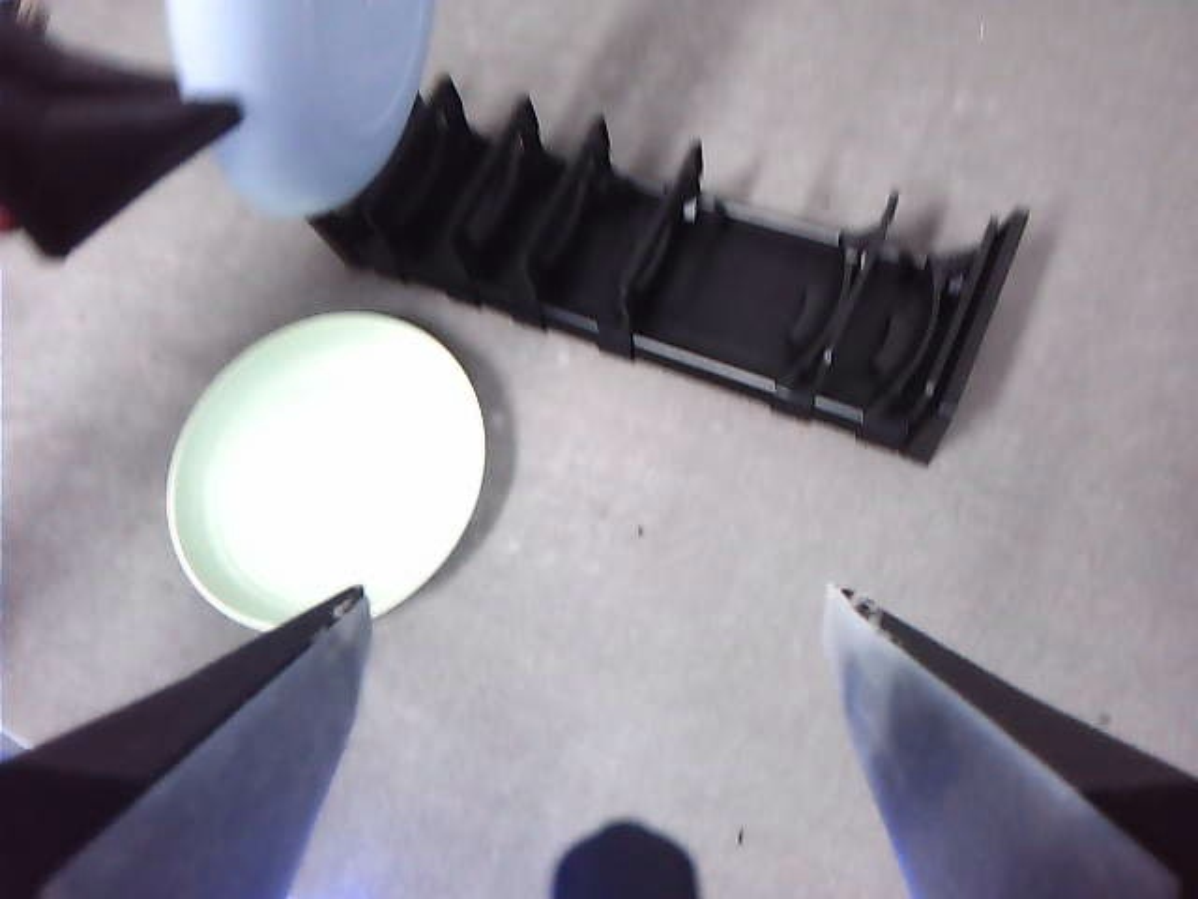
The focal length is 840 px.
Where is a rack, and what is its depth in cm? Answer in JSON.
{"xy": [693, 281], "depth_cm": 52.0}
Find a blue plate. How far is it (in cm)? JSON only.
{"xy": [302, 85], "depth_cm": 35.1}
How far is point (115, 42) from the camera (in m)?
0.692
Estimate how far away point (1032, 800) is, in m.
0.084
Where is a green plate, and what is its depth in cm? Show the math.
Pixel: (328, 471)
Endpoints: (167, 487), (485, 449)
Size in pixels = sqrt((485 - 167)^2 + (487 - 449)^2) = 320 px
Actual size: about 19.3 cm
Depth = focal length * actual size / size in pixels = 840 * 19.3 / 320 = 50.7 cm
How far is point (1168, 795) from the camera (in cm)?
7.0
